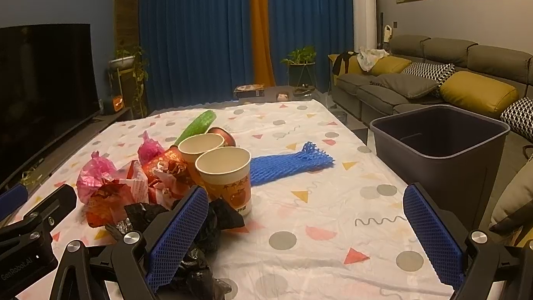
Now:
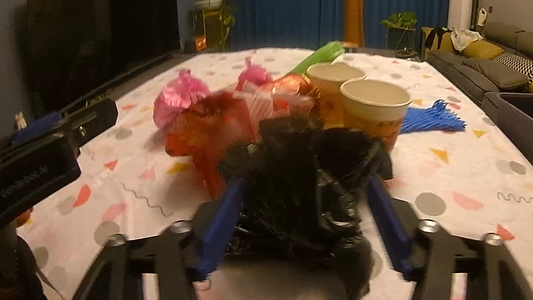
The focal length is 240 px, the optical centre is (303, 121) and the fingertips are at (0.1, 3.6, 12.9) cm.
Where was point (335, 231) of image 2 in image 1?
[185, 268]
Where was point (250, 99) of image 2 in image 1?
[131, 182]
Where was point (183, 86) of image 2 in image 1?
[94, 168]
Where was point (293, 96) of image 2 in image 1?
[164, 173]
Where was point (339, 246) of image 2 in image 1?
[189, 277]
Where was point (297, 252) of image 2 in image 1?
[173, 284]
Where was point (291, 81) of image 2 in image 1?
[171, 155]
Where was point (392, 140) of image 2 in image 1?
[243, 194]
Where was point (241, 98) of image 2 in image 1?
[124, 183]
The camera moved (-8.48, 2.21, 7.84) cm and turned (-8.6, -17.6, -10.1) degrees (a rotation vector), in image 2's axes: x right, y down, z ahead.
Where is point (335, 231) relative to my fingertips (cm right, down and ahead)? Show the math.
Same point in image 1: (185, 268)
Lens distortion: too large to triangulate
Depth ≈ 11.2 cm
Right of the camera ≈ 1.6 cm
Down from the camera ≈ 5.6 cm
Offset = (right, down, depth) - fingertips = (1.6, 5.6, 11.2) - (0.1, 3.6, 12.9) = (1.5, 2.0, -1.7) cm
Between the fingers? maybe
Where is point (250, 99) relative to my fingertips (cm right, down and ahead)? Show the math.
Same point in image 1: (131, 182)
Lens distortion: too large to triangulate
Depth ≈ 19.1 cm
Right of the camera ≈ -4.3 cm
Down from the camera ≈ -1.9 cm
Offset = (right, down, depth) - fingertips = (-4.3, -1.9, 19.1) - (0.1, 3.6, 12.9) = (-4.4, -5.5, 6.2) cm
Between the fingers? no
